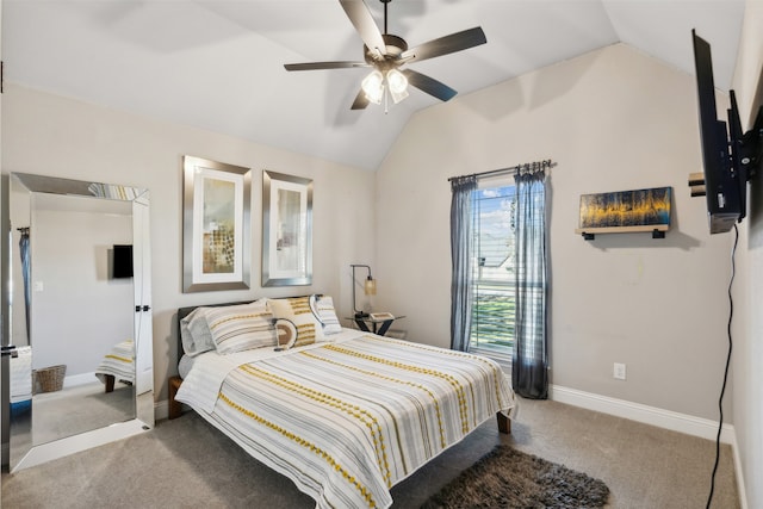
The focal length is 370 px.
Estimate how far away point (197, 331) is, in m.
2.98
